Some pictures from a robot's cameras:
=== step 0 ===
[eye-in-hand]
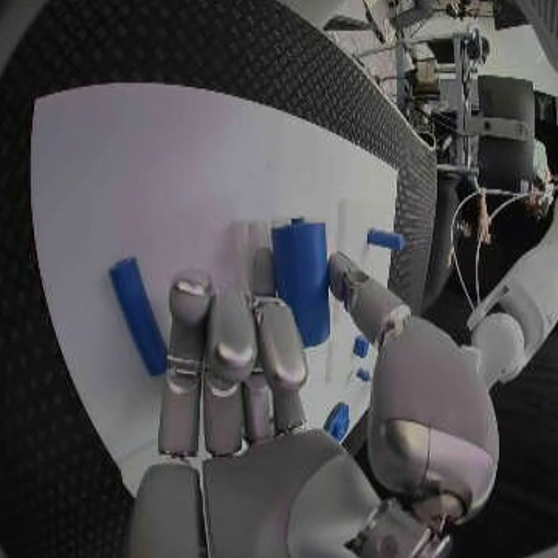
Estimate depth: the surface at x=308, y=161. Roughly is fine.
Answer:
Maybe 161 millimeters.
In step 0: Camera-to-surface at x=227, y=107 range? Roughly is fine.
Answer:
Roughly 113 millimeters from the viewpoint.
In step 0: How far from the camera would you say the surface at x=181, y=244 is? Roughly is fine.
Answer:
Close to 112 millimeters.
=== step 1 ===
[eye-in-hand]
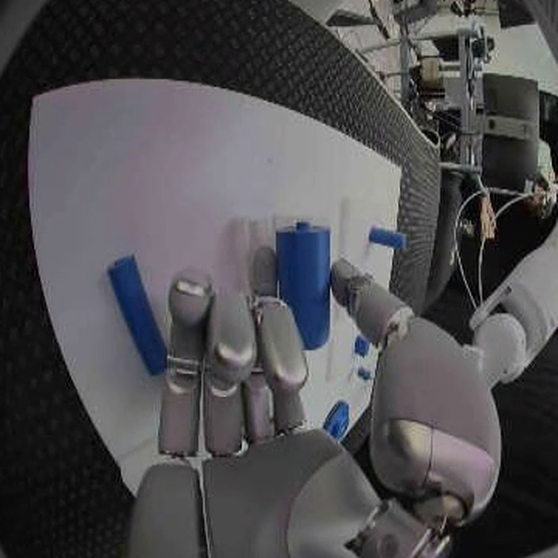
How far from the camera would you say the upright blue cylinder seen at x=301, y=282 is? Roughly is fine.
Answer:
The depth is 125 millimeters.
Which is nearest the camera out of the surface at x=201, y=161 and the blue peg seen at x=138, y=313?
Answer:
Going with the blue peg seen at x=138, y=313.
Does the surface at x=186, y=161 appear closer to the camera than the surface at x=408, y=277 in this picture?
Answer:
Yes.
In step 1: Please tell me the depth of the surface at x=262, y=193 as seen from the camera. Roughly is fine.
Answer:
138 millimeters from the camera.
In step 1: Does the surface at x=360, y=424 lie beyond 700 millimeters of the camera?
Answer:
No.
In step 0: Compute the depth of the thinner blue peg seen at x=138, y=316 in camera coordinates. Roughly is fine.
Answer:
I'd estimate 89 millimeters.
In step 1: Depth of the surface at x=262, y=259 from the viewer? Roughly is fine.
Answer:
Estimated at 141 millimeters.
